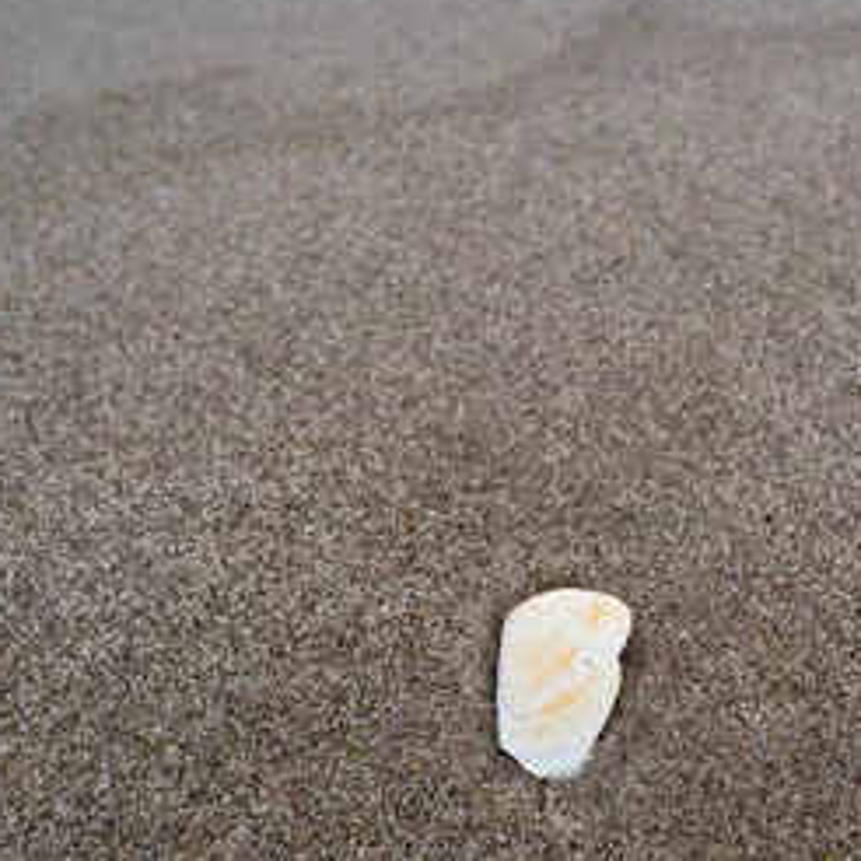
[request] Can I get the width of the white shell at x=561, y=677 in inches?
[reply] I'd say 1.2 inches.
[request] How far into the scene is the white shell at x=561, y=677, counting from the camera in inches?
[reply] Close to 13.5 inches.
